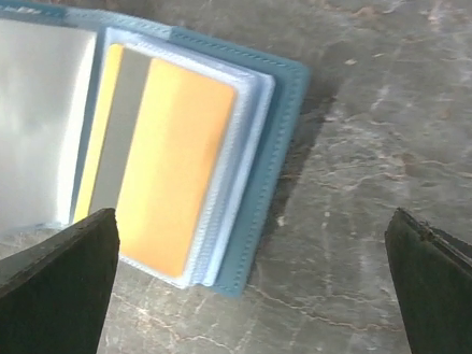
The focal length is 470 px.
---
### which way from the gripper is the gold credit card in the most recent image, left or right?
left

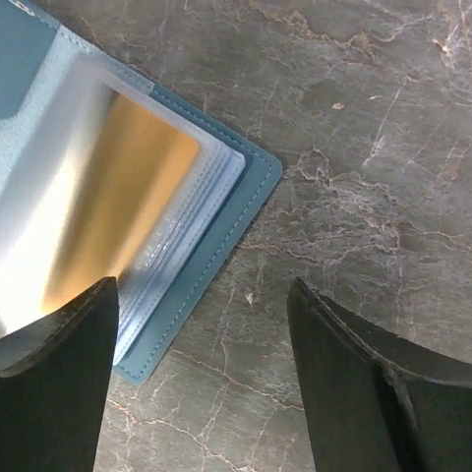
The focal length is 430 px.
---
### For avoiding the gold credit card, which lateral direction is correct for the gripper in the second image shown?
right

